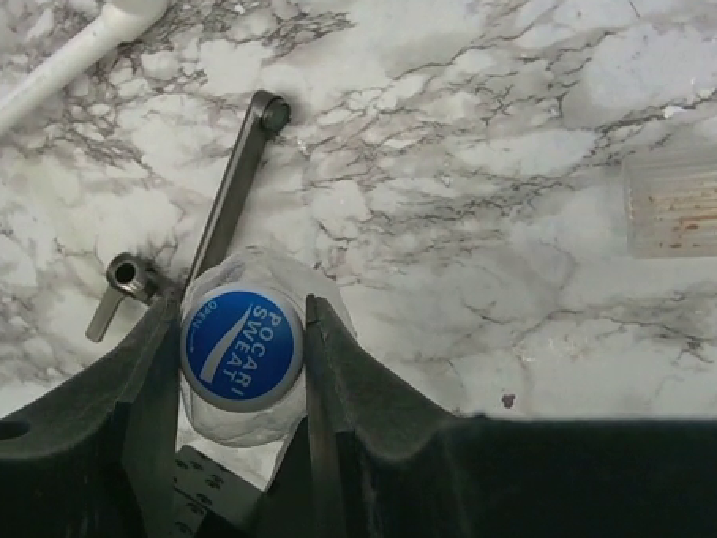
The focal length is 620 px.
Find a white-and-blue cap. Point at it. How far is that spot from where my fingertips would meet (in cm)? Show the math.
Where the fingertips would meet: pixel (250, 314), depth ≈ 14.9 cm
White-and-blue cap: pixel (240, 347), depth ≈ 13.0 cm
Forward = object depth - fingertip depth = 13.0 - 14.9 = -1.9 cm
Right of the fingertips ≈ -0.1 cm
Down from the fingertips ≈ 0.5 cm
Straight-line distance = √(forward² + right² + down²) = √((-1.9)² + (-0.1)² + 0.5²) = 2.0 cm
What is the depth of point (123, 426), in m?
0.079
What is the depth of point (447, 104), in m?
0.378
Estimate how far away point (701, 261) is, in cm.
31.9
